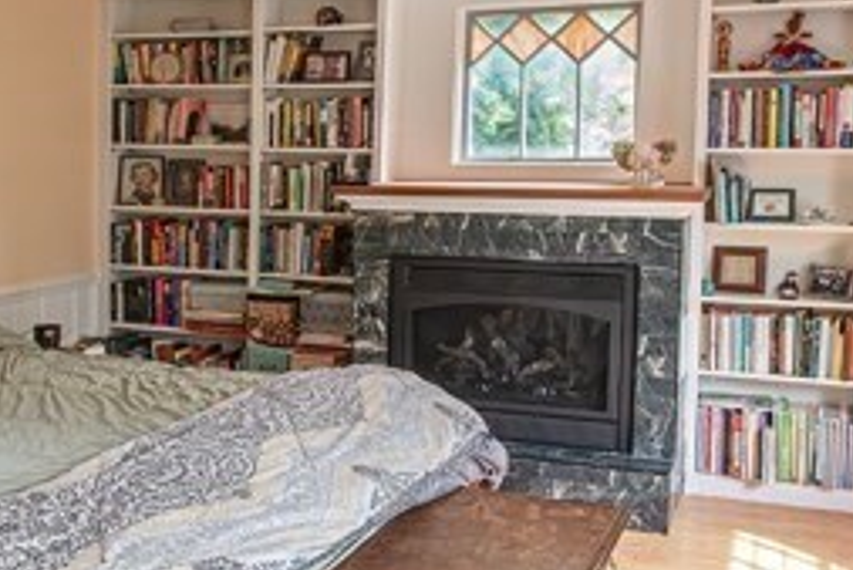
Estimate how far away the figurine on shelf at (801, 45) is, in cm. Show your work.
Edge pixels: (741, 65), (847, 65)
True span ≈ 39.8 cm
Span in pixels = 847 − 741 = 106 px
Focal length ≈ 1270 px
Depth = focal length × true span ÷ span in pixels = 1270 × 39.8 ÷ 106 = 476.8 cm
